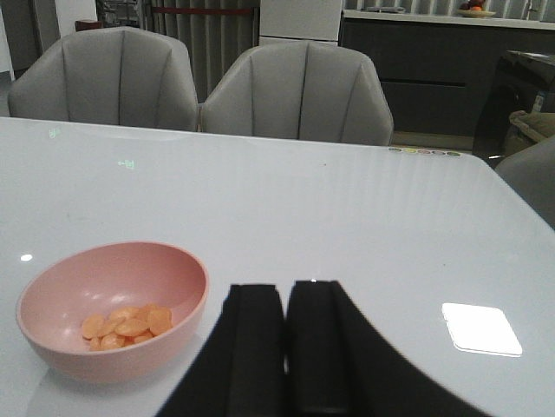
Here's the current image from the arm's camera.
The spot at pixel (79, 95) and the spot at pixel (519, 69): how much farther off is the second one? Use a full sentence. The difference in camera distance, the spot at pixel (519, 69) minus the spot at pixel (79, 95), is 65.7 cm.
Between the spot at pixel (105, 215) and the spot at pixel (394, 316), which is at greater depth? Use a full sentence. Of the spot at pixel (105, 215) and the spot at pixel (394, 316), the one with the larger depth is the spot at pixel (105, 215).
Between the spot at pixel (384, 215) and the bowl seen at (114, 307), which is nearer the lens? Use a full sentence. Out of the bowl seen at (114, 307) and the spot at pixel (384, 215), closest to the camera is the bowl seen at (114, 307).
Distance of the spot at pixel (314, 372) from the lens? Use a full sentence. The estimated depth of the spot at pixel (314, 372) from the camera is 8.3 cm.
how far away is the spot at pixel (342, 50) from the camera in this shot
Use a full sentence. The distance between the lens and the spot at pixel (342, 50) is 113.0 cm.
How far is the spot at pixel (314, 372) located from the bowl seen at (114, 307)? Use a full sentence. Taking depth into account, the spot at pixel (314, 372) and the bowl seen at (114, 307) are 33.1 cm apart.
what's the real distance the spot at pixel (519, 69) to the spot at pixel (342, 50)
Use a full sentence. The real-world distance between the spot at pixel (519, 69) and the spot at pixel (342, 50) is approximately 111.2 cm.
